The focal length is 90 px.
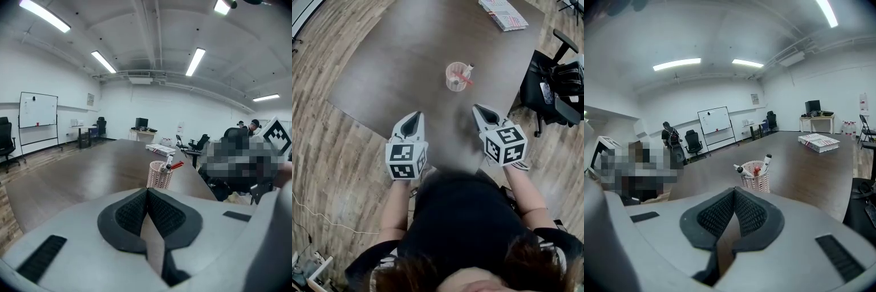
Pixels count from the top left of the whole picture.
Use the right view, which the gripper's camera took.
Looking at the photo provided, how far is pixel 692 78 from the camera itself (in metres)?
2.717

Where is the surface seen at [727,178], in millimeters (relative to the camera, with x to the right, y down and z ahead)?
(-16, 152, 393)

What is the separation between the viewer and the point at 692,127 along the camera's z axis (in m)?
3.227

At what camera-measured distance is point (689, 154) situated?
3319 millimetres

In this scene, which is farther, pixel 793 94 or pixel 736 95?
pixel 736 95

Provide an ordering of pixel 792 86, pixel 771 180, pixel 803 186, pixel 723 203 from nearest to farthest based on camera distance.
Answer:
pixel 723 203 → pixel 803 186 → pixel 771 180 → pixel 792 86

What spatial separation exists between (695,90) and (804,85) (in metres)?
4.326

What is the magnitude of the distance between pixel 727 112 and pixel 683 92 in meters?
1.922

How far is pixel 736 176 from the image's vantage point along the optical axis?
1.269 feet

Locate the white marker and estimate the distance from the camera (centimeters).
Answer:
[767,162], 21.1 centimeters

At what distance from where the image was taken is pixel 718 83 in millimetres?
3290

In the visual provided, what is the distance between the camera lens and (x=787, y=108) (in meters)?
3.228

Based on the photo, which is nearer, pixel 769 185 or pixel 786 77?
pixel 769 185

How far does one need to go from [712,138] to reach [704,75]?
8.553ft

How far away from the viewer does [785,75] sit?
8.711ft

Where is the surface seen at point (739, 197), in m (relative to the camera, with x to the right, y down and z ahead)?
(0.011, 0.059, 0.089)

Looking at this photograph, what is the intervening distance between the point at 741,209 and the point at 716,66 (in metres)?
4.039

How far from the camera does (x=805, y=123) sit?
2.549 metres
